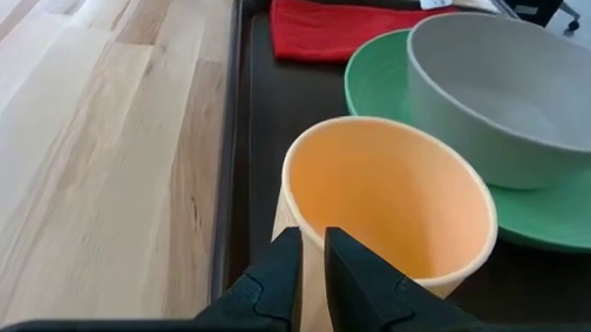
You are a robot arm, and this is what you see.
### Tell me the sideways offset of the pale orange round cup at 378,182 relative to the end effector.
Right: 1.5 inches.

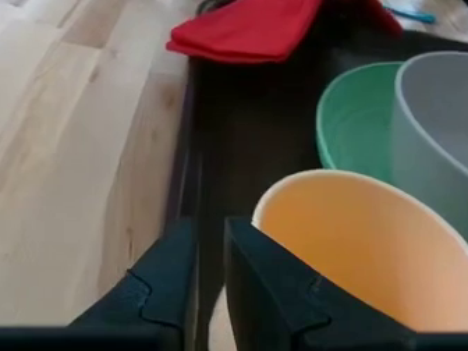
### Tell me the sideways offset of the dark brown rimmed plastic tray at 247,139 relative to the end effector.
Right: 1.7 inches.

